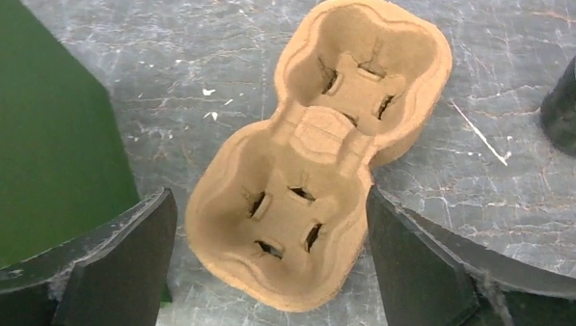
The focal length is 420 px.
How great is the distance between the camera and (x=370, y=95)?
0.317 m

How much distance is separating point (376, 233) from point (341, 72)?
0.695 feet

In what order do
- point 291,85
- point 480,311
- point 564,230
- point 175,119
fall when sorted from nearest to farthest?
point 480,311 < point 291,85 < point 564,230 < point 175,119

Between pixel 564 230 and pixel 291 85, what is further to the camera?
pixel 564 230

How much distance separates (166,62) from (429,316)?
1.176 ft

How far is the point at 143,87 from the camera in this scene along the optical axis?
0.382m

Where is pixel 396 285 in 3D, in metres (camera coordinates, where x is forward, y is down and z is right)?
(0.111, 0.032, 0.028)

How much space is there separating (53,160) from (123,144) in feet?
0.450

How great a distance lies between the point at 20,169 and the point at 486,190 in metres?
0.311

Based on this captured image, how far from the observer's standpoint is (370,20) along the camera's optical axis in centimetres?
29.3

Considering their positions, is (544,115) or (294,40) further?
(544,115)

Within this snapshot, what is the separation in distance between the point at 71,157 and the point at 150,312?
16.8 centimetres

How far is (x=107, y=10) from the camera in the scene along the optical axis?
41.7 centimetres

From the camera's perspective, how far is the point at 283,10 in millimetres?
399

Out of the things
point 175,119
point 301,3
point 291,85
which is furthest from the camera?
point 301,3

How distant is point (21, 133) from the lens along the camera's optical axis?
203 millimetres

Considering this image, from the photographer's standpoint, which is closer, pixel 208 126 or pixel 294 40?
pixel 294 40

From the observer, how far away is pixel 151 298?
0.378 ft

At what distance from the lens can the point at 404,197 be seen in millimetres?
330

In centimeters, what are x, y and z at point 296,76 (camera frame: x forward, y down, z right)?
(29.3, -6.1, 0.6)

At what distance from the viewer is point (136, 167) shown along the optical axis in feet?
1.170

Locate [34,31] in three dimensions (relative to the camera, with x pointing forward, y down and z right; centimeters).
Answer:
(26.0, -8.5, -16.4)

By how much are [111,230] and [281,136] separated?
0.603ft
